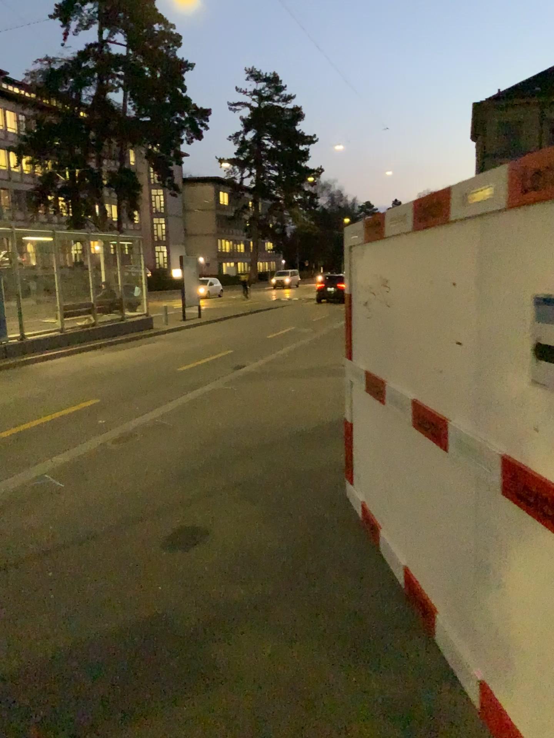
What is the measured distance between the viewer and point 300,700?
2570 mm

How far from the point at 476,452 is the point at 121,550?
2.54 meters

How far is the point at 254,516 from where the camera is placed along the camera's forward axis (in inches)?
177

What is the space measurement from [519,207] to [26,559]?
3522mm

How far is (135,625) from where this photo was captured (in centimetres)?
317

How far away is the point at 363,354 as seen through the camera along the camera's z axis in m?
4.07

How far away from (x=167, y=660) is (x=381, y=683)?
39.0 inches

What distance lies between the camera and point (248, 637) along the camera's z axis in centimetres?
303

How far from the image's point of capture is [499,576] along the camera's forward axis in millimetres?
2242

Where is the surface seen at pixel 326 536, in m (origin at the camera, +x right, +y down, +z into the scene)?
(0.34, 1.19, 4.14)

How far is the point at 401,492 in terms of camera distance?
3475 mm

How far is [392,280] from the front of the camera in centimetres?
349

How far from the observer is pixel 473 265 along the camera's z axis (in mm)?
2363

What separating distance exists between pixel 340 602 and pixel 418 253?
74.4 inches

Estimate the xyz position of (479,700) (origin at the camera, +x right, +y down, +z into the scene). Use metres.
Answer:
(0.81, 1.36, 2.44)

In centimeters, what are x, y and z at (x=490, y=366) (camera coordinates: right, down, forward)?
(79, 2, 226)

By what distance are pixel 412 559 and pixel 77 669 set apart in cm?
175

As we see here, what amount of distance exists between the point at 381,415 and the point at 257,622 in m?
1.42
